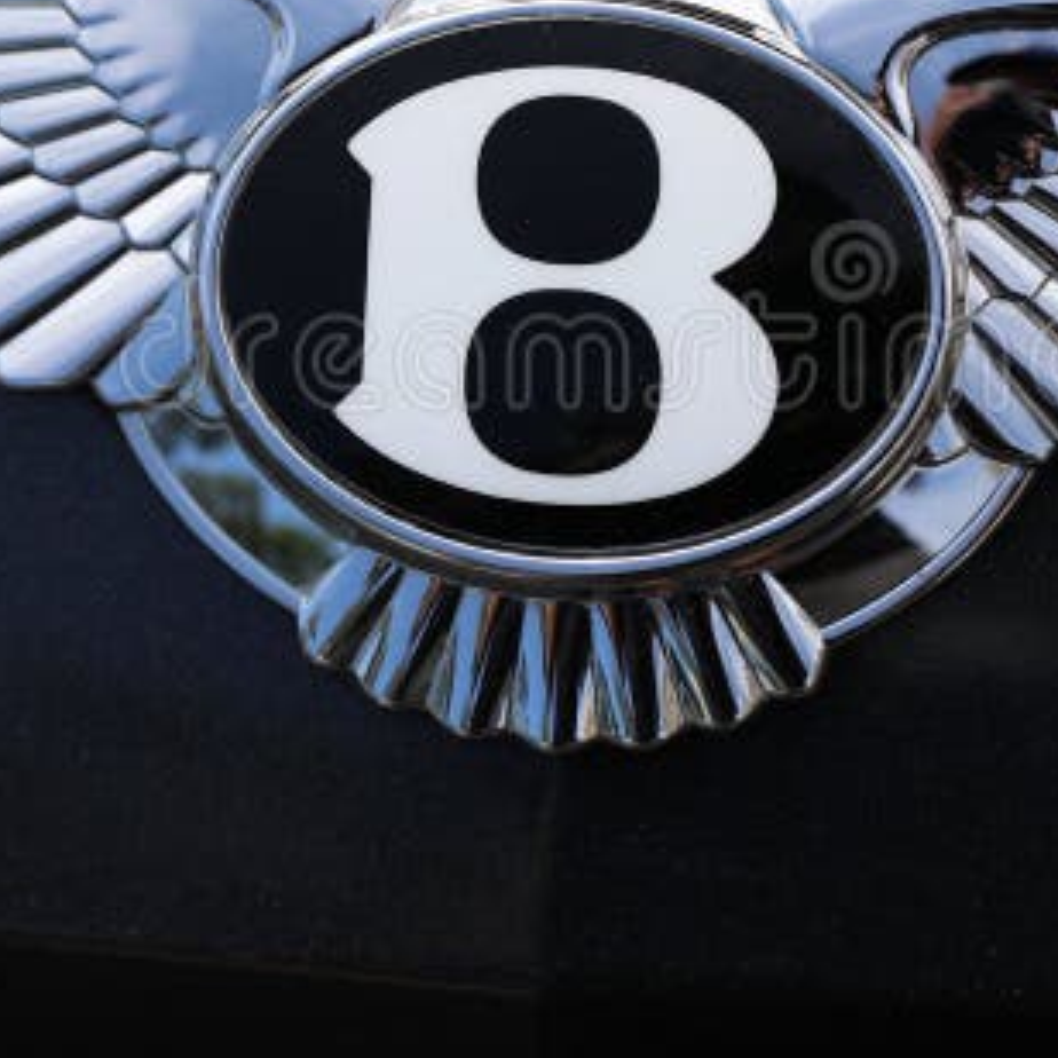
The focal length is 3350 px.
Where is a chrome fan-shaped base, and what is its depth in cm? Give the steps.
Pixel: (558, 654)
Opposite edges: (297, 626), (819, 668)
Span in the image = √((819 − 297)² + (668 − 626)²) = 524 px
True span ≈ 4.4 cm
Depth = focal length × true span ÷ span in the image = 3350 × 4.4 ÷ 524 = 28.1 cm
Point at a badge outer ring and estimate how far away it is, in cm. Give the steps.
Pixel: (633, 565)
Opposite edges: (194, 317), (949, 358)
Span in the image = √((949 − 194)² + (358 − 317)²) = 756 px
True span ≈ 6.3 cm
Depth = focal length × true span ÷ span in the image = 3350 × 6.3 ÷ 756 = 27.9 cm
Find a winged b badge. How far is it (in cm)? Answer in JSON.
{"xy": [613, 214], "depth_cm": 27.7}
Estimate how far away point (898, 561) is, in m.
0.284
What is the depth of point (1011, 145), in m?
0.283
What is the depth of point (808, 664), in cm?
28.5
